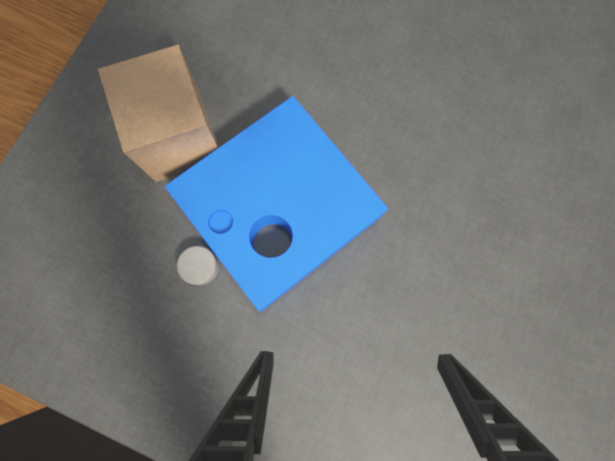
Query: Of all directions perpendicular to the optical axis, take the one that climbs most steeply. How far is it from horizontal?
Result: 11 deg
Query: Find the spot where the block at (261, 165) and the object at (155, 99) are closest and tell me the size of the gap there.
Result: 0.5 centimetres
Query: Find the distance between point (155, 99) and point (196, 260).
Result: 17.0 centimetres
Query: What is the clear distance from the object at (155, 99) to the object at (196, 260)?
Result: 9.2 centimetres
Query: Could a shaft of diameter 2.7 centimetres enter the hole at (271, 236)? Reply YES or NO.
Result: YES
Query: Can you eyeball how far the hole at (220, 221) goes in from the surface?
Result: 0.7 centimetres
